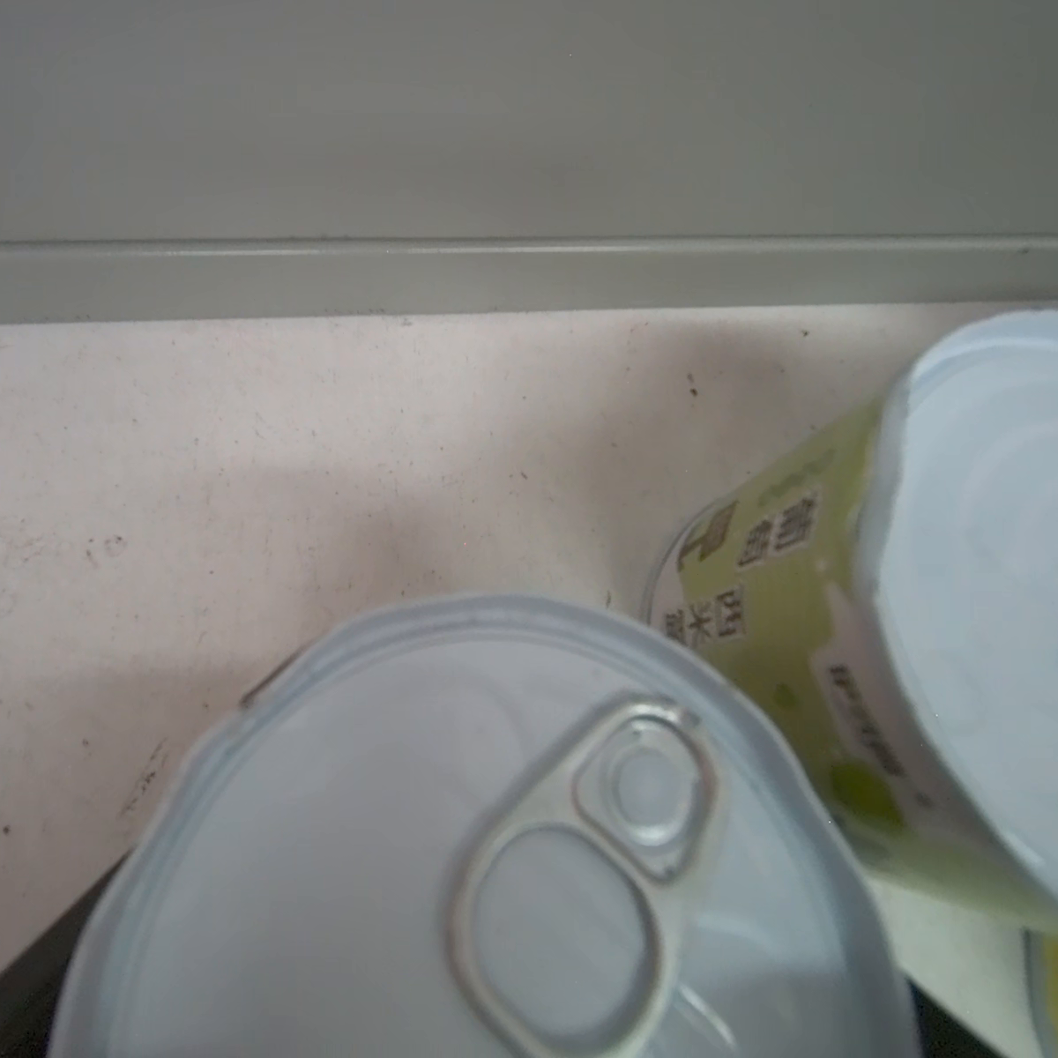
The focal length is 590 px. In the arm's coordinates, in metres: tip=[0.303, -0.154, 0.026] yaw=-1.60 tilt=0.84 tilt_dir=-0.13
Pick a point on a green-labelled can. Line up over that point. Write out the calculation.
Green-labelled can: at (783, 642)
Spot straight below the gripper: (439, 861)
Error right in the picture ~ 0.044 m
Error up in the picture ~ 0.027 m
Picture right, in the arm's axes = (cos(yaw), sin(yaw)) = (cos(-1.60), sin(-1.60)) = (-0.029, -1.000)
Picture up, in the arm's axes = (-sin(yaw), cos(yaw)) = (1.000, -0.029)
Move = error right * picture right + error up * picture up = 0.044 * (-0.029, -1.000) + 0.027 * (1.000, -0.029) = (0.026, -0.045) m
Target = tip + move = (0.303, -0.154) + (0.026, -0.045) = (0.329, -0.199) m
Length of the move = sqrt(0.026**2 + (-0.045)**2) = 0.052 m
Lined up already (within 0.02 m)? 0.052 >= 0.02, so no
